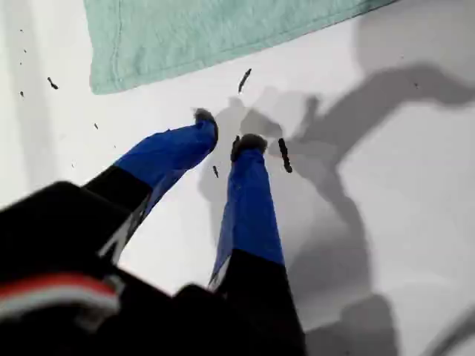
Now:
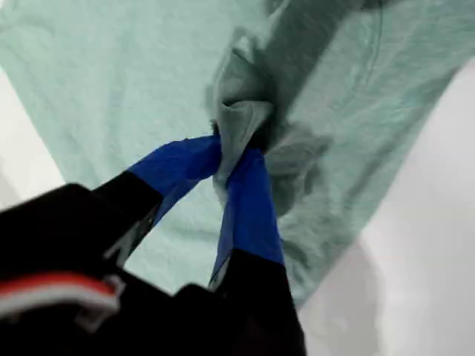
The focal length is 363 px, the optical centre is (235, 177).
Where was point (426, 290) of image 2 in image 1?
out of view
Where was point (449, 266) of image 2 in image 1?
out of view
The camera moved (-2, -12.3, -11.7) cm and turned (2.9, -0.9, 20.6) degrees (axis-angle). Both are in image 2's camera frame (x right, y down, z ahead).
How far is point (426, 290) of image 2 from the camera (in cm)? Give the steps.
Same point in image 1: out of view, so can't triangulate
Depth by eye ≈ 24.4 cm
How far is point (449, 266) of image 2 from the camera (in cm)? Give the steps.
Same point in image 1: out of view, so can't triangulate
Depth by eye ≈ 23.2 cm
